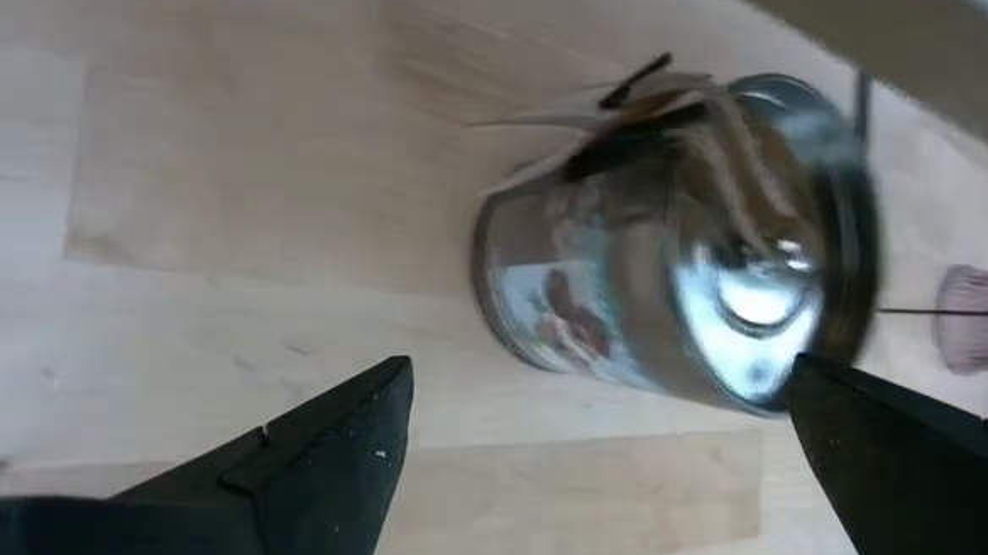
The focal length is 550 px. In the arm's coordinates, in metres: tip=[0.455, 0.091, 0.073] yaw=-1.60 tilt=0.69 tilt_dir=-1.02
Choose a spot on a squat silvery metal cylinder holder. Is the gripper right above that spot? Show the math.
Squat silvery metal cylinder holder: pixel (679, 244)
Going straight down, the gripper lands at: (442, 339)
Gap right in the picture ≈ 0.010 m
Gap up in the picture ≈ 0.025 m
Picture right, in the arm's axes = (cos(yaw), sin(yaw)) = (cos(-1.60), sin(-1.60)) = (-0.029, -1.000)
Picture up, in the arm's axes = (-sin(yaw), cos(yaw)) = (1.000, -0.029)
Move = gap right · picture right + gap up · picture up = 0.010 · (-0.029, -1.000) + 0.025 · (1.000, -0.029) = (0.025, -0.011) m
Target = tip + move = (0.455, 0.091) + (0.025, -0.011) = (0.480, 0.080) m
Distance to move = √(0.025² + (-0.011)²) = 0.027 m
Lined up (within 0.02 m)? 0.027 ≥ 0.02, so no
